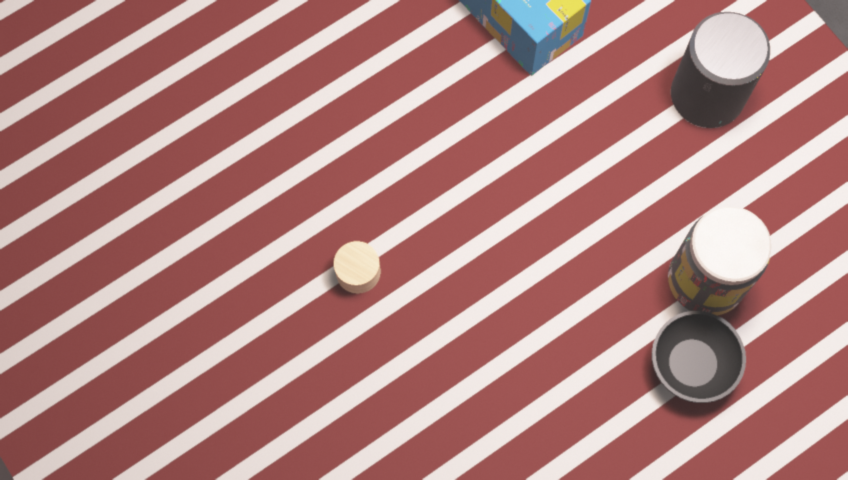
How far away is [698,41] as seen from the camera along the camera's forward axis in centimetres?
120.5

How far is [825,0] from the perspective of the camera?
2209mm

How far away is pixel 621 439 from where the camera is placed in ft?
3.951

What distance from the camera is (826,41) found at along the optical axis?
1.326m

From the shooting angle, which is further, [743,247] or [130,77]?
[130,77]

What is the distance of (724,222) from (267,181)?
438 mm

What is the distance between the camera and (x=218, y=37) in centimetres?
133.2

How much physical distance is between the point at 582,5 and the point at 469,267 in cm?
27.2

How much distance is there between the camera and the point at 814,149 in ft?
4.233

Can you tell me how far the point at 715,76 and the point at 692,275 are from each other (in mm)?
185

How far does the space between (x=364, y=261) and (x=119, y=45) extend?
0.347m

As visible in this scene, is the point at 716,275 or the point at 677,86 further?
the point at 677,86

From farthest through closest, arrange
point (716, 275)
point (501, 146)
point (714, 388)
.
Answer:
point (501, 146) > point (714, 388) > point (716, 275)

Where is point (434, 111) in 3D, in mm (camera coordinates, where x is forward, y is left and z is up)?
(1305, -10, 127)

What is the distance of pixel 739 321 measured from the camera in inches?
48.72

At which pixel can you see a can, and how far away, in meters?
(720,69), 1.197 meters

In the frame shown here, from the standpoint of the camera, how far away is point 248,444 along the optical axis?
1.205 m

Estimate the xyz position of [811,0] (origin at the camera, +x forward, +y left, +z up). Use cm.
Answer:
(221.0, -64.9, 40.1)

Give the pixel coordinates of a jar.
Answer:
[719, 260]
